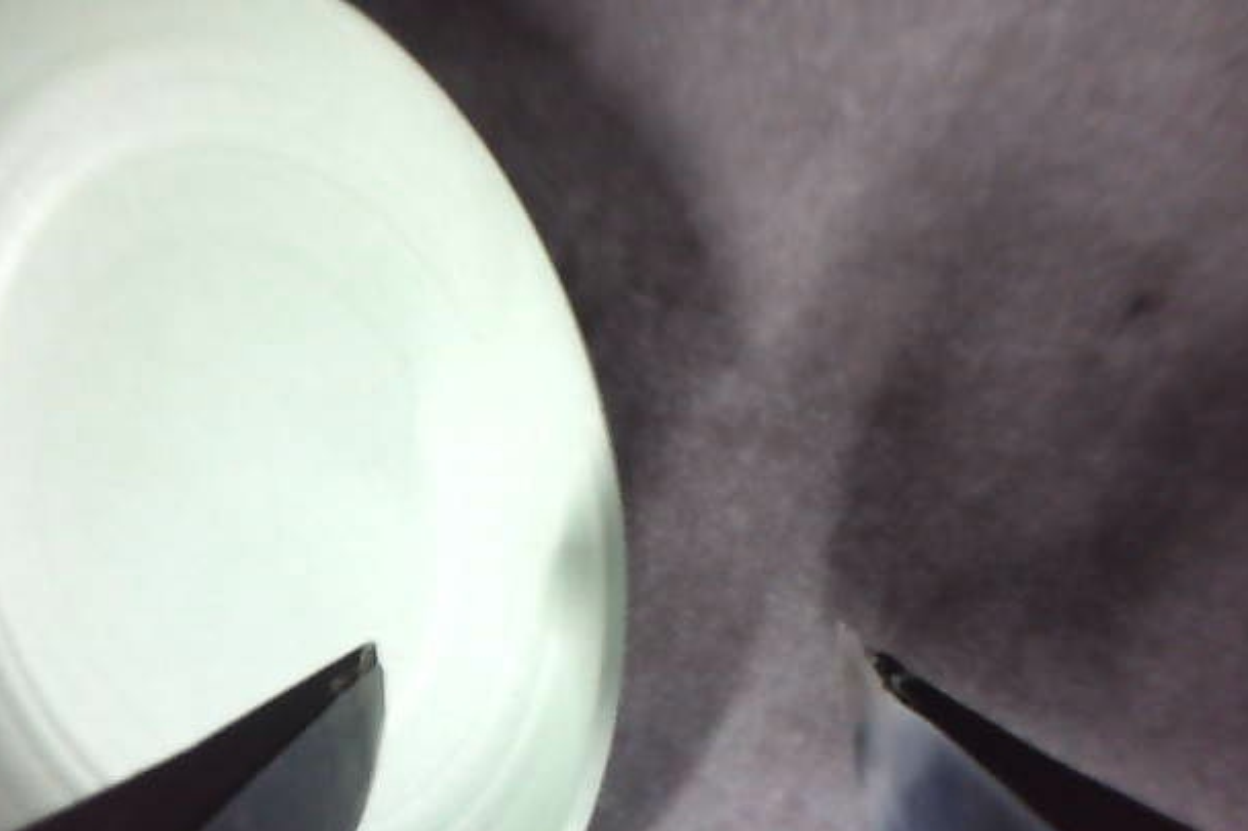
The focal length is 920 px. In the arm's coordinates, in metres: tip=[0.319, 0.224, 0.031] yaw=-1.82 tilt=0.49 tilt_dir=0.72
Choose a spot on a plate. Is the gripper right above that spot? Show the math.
Plate: pixel (276, 409)
Where the gripper would land: (617, 667)
Offset right in the picture ≈ -0.076 m
Offset up in the picture ≈ 0.035 m
Picture right, in the arm's axes = (cos(yaw), sin(yaw)) = (cos(-1.82), sin(-1.82)) = (-0.247, -0.969)
Picture up, in the arm's axes = (-sin(yaw), cos(yaw)) = (0.969, -0.247)
Move = offset right × picture right + offset up × picture up = -0.076 × (-0.247, -0.969) + 0.035 × (0.969, -0.247) = (0.053, 0.065) m
New position = tip + move = (0.319, 0.224) + (0.053, 0.065) = (0.372, 0.289) m
Distance to move = √(0.053² + 0.065²) = 0.084 m
Lined up (within 0.02 m)? 0.084 ≥ 0.02, so no
